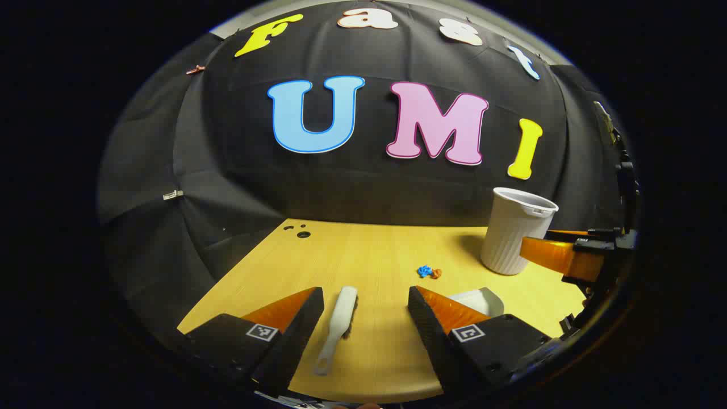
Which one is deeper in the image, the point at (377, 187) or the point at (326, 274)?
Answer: the point at (377, 187)
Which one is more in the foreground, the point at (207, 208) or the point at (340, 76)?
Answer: the point at (340, 76)
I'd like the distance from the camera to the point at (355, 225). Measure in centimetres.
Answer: 59.4 cm
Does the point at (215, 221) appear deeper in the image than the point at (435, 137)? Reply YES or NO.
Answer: YES
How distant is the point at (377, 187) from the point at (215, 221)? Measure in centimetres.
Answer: 65.6 cm
